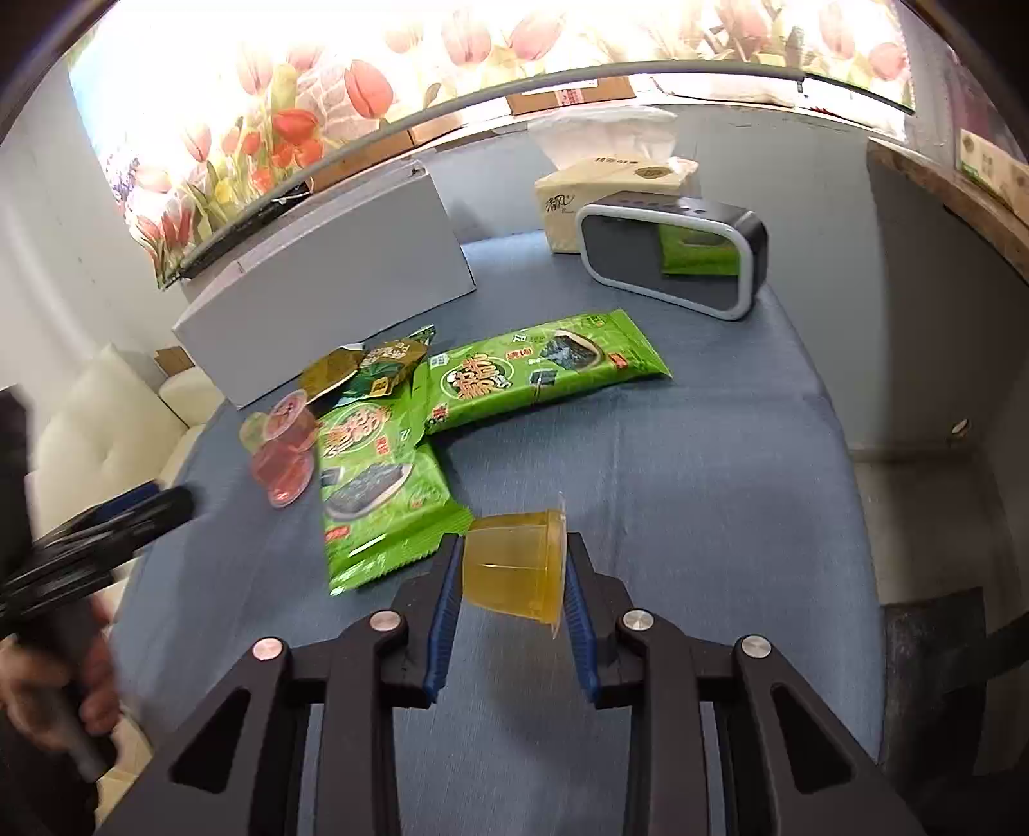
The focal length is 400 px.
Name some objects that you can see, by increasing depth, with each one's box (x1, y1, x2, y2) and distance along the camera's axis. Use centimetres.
green snack package: [318, 385, 473, 595]; 19.1 cm
black digital alarm clock: [576, 191, 768, 320]; 20.8 cm
green snack package: [658, 224, 740, 278]; 21.5 cm
green snack package: [413, 309, 671, 433]; 22.1 cm
pink jelly cup: [251, 439, 314, 508]; 23.8 cm
pink jelly cup: [264, 390, 318, 452]; 24.7 cm
green snack package: [336, 325, 436, 406]; 25.5 cm
cardboard box: [534, 157, 700, 253]; 29.4 cm
white box: [173, 163, 475, 408]; 29.7 cm
cardboard box: [309, 113, 464, 192]; 48.3 cm

